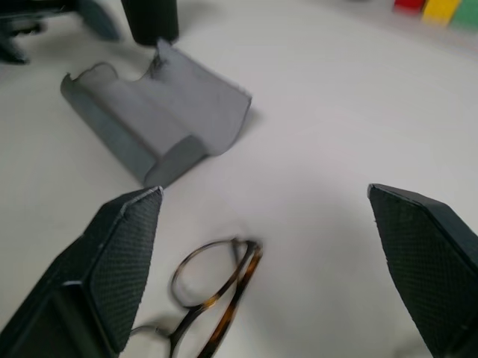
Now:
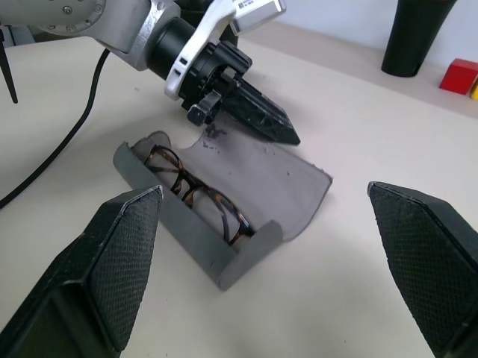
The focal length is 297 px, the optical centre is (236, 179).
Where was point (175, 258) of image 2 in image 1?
[115, 175]
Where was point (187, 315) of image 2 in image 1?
hidden
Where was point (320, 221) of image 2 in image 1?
[245, 138]
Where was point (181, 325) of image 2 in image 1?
hidden
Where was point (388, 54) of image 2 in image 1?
out of view
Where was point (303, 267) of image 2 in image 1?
[223, 175]
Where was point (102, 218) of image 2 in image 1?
on the gripper
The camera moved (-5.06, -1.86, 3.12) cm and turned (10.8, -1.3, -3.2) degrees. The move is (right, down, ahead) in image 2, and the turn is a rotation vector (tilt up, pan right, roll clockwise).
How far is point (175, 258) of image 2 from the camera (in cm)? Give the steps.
Same point in image 1: (115, 175)
Lens distortion: small
Without the rotation = (115, 175) rotated by (-10.8, 1.3, 3.2) degrees = (120, 225)
Shift in x = 120 − 175 = -55 px
Pixels from centre = 120 − 236 = -116 px
Depth = (focal length × move right − pixels from centre × move ahead) ÷ shift = (297 × (-5.06) − (-116) × 3.12) ÷ (-55) = (-1502.82 − (-361.92)) ÷ (-55) = -1140.9 ÷ (-55) = 20.7 cm
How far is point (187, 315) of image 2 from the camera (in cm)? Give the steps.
Same point in image 1: hidden, so can't triangulate
Depth by eye ≈ 17.3 cm
